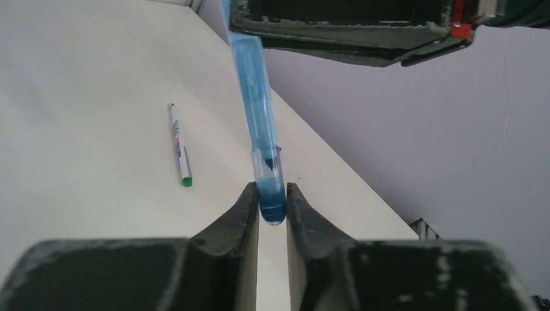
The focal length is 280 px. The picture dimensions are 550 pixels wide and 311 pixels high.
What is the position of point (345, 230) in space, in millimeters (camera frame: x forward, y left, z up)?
(427, -106, -113)

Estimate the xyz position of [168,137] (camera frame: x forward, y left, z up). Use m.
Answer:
(0.343, 0.133, 0.023)

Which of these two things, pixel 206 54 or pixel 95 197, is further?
pixel 206 54

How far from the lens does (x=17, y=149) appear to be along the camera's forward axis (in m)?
0.236

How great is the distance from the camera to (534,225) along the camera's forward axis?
20.26 inches

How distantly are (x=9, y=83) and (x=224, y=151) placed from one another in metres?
0.230

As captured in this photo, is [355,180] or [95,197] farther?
[355,180]

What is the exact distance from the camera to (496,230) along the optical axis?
0.546 metres

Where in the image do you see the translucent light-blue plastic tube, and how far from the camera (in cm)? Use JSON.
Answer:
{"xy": [254, 97], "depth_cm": 11.7}

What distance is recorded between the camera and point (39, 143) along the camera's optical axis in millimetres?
250

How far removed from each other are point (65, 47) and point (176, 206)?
24.8 cm

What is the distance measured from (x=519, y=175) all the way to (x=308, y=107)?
1.368ft

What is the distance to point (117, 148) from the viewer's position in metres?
0.292

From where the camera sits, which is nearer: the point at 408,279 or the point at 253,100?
the point at 408,279

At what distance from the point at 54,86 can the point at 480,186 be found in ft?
2.258

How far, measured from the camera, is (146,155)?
30.7 cm

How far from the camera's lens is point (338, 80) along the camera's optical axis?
0.585m

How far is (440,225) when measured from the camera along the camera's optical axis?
592mm
